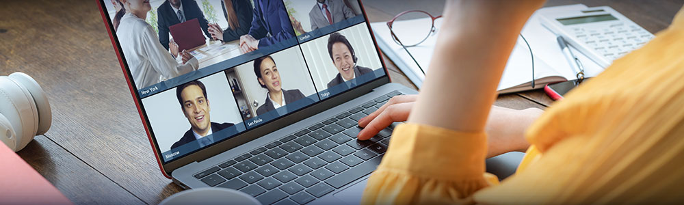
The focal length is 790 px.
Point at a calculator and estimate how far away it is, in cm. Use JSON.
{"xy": [597, 32], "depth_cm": 111.5}
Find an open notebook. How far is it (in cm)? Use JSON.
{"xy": [516, 59], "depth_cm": 103.4}
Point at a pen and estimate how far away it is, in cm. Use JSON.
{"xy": [571, 59], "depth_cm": 103.2}
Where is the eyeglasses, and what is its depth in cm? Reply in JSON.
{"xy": [421, 31], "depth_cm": 112.5}
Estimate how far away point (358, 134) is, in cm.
84.2
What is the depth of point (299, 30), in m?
0.89
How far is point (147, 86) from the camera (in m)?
0.79
